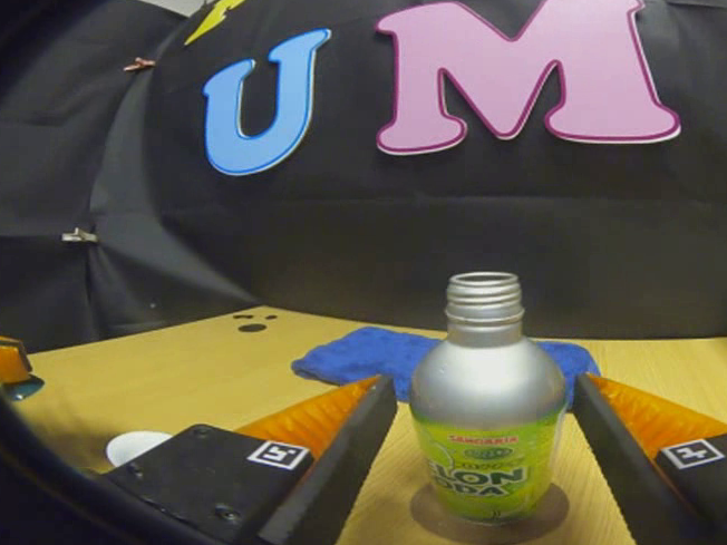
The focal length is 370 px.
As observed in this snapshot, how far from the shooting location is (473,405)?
0.113 m

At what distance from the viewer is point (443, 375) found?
0.412 ft

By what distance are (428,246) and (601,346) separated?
0.934 ft

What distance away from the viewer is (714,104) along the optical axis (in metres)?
0.196

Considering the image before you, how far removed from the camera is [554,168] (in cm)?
33.8

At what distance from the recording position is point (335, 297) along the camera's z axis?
0.598 meters

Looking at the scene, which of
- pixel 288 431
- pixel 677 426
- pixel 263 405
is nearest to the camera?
pixel 677 426

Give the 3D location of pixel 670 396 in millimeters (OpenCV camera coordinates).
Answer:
(291, 155, 233)

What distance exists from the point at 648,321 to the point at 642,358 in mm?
62

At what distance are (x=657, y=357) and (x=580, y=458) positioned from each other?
0.764 ft

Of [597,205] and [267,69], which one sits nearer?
[597,205]

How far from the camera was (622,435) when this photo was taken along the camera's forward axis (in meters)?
0.077

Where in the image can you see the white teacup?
[137,445]

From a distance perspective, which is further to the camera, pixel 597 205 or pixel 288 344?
pixel 288 344

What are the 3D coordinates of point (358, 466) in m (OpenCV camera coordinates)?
(-0.008, 0.075, 0.106)

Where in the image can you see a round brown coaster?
(538, 526)

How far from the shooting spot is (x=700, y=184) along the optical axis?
0.243 meters

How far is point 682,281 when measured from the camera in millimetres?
297

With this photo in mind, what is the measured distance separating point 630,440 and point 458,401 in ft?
0.202
